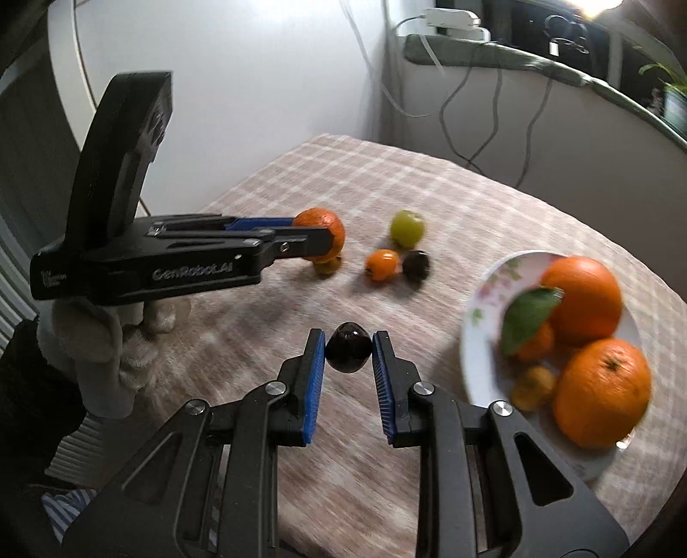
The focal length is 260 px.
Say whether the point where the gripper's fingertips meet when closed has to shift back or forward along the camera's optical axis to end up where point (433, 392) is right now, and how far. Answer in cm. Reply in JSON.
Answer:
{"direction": "back", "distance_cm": 5.4}

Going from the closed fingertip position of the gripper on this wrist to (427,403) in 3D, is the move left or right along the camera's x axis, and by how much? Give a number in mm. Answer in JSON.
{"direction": "right", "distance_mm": 24}

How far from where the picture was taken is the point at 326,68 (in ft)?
1.325

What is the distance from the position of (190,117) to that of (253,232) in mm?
301

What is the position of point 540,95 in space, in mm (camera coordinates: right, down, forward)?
(387, -349, 327)

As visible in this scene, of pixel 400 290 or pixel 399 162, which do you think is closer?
pixel 400 290

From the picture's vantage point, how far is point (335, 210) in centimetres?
28.8

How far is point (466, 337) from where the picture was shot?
0.140 metres

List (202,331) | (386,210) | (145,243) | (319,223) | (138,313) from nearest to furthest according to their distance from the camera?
1. (145,243)
2. (138,313)
3. (319,223)
4. (202,331)
5. (386,210)

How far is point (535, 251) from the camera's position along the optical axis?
0.175m

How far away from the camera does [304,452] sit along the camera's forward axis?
5.25 inches

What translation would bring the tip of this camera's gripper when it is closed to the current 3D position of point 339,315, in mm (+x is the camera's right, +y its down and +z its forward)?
(-6, -3, 69)

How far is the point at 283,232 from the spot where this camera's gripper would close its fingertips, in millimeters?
69

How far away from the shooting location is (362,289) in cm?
21.4

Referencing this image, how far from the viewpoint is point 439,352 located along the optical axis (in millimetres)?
170

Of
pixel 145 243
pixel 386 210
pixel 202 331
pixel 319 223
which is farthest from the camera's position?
pixel 386 210

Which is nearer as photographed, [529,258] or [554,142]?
[529,258]

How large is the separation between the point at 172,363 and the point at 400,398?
0.200 meters

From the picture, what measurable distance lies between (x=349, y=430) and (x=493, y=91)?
0.613 meters

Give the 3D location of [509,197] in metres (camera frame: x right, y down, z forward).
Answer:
(0.207, -0.093, 0.278)

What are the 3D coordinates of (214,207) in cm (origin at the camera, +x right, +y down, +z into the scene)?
(-18.3, -8.8, 32.8)

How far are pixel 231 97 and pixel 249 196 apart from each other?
16.9 centimetres

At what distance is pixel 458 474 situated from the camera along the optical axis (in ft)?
0.141

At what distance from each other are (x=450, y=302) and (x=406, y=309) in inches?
1.44

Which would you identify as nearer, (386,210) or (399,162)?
(386,210)

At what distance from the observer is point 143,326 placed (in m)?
0.115

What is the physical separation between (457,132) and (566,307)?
534 mm
